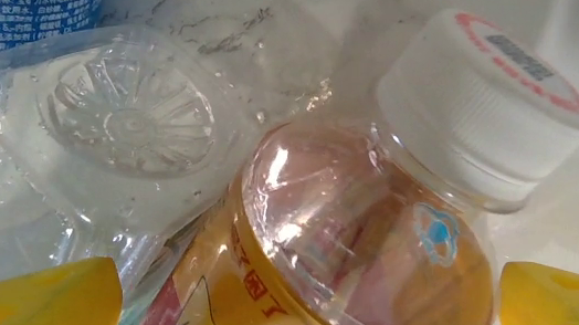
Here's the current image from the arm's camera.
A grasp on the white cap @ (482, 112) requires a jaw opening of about 2.8 cm.
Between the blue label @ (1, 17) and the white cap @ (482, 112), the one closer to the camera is the white cap.
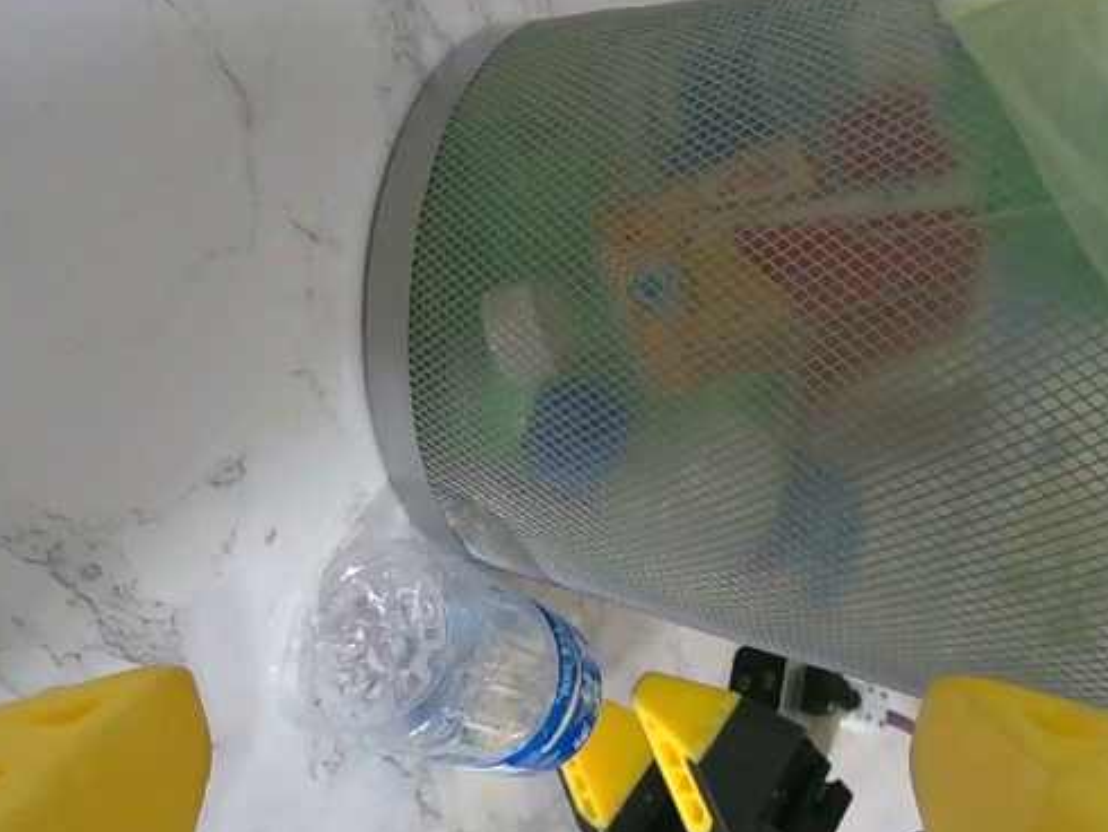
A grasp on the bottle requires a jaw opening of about 6.6 cm.
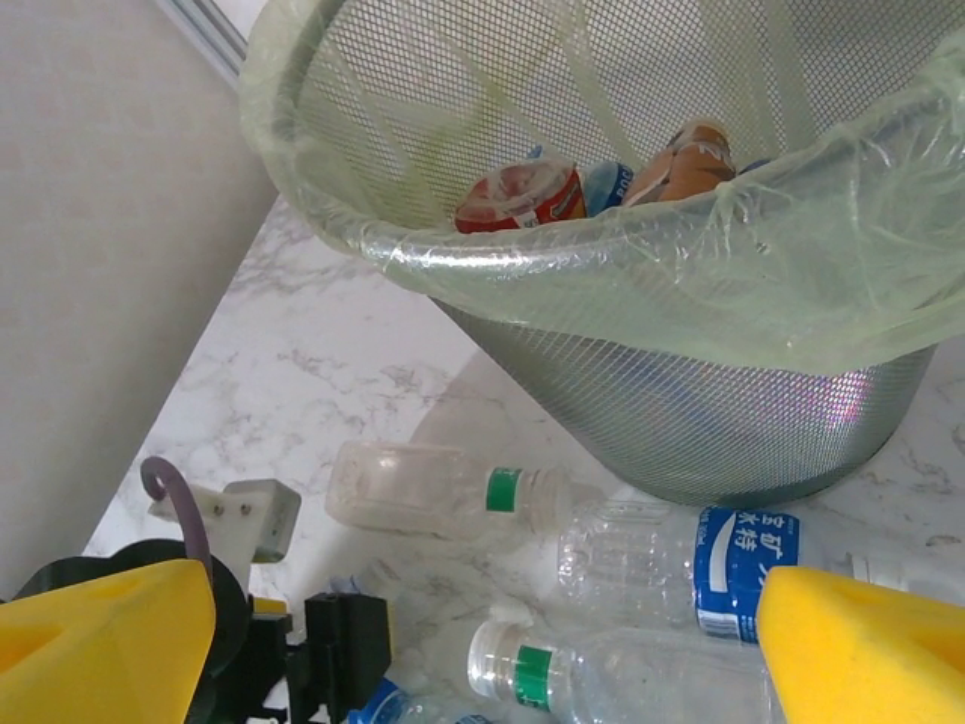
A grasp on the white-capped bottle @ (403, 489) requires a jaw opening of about 5.7 cm.
